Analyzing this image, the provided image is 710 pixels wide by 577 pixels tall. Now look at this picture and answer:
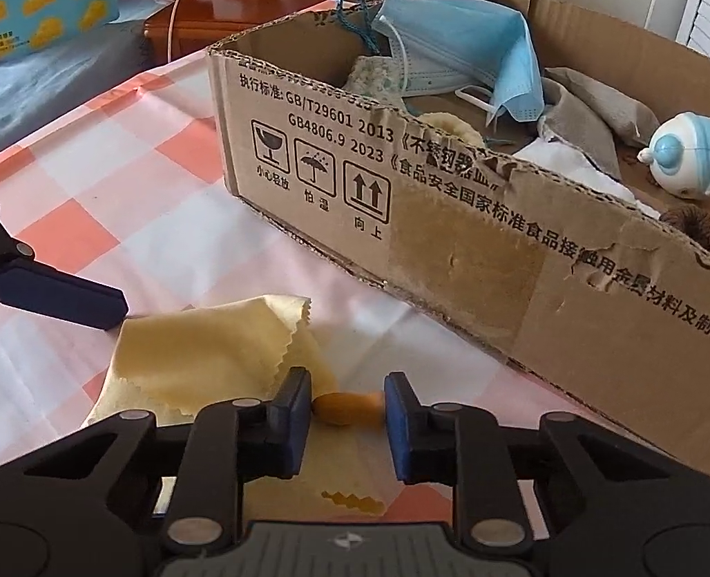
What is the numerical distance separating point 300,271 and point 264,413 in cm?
12.3

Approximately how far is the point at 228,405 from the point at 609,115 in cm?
26.1

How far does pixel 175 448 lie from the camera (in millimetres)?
85

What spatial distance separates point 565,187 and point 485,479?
85 mm

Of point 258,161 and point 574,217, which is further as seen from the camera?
point 258,161

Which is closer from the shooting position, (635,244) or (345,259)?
(635,244)

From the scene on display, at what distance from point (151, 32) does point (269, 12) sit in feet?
0.542

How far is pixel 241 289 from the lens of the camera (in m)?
0.211

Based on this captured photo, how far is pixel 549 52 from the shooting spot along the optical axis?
0.331 metres

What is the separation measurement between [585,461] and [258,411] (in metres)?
0.060

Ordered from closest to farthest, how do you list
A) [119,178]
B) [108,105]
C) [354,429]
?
[354,429] → [119,178] → [108,105]

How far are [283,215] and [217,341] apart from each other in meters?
0.076

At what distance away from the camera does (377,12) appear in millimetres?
255

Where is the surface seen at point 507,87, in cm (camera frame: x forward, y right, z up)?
(24.8, 8.1, 10.5)

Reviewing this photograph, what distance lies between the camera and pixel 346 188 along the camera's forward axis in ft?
0.607

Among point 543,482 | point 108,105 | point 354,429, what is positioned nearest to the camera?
point 543,482

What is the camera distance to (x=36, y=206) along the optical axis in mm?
243

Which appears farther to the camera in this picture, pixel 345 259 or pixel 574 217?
pixel 345 259

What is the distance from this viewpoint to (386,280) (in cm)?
20.2

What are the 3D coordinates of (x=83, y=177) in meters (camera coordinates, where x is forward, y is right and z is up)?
(0.260, -0.155, 0.062)

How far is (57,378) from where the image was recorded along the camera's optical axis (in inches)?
6.89

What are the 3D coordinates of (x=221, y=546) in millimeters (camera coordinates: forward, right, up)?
(55, -16, -31)

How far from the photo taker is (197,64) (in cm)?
34.5
